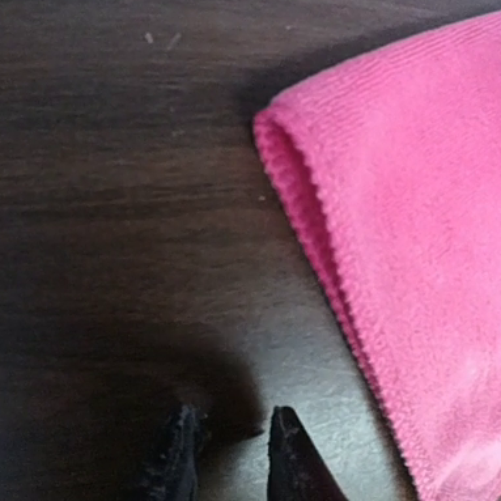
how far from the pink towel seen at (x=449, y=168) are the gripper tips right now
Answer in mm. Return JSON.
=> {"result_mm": 93}
